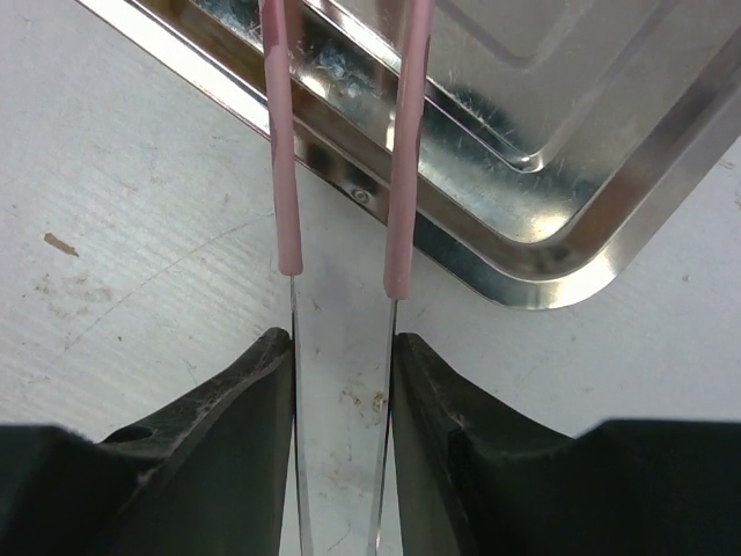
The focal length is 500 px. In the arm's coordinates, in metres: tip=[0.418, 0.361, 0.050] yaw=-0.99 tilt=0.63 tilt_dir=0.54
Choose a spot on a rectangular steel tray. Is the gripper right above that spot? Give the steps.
Rectangular steel tray: pixel (595, 95)
Going straight down, the gripper lands at: (340, 305)
Offset right in the picture ≈ 0.085 m
Offset up in the picture ≈ 0.072 m
Picture right, in the arm's axes = (cos(yaw), sin(yaw)) = (cos(-0.99), sin(-0.99)) = (0.549, -0.836)
Picture up, in the arm's axes = (-sin(yaw), cos(yaw)) = (0.836, 0.549)
Move = offset right * picture right + offset up * picture up = 0.085 * (0.549, -0.836) + 0.072 * (0.836, 0.549) = (0.107, -0.032) m
New position = tip + move = (0.418, 0.361) + (0.107, -0.032) = (0.525, 0.329) m
Length of the move = sqrt(0.107^2 + (-0.032)^2) = 0.112 m
Lined up (within 0.02 m)? 0.112 >= 0.02, so no
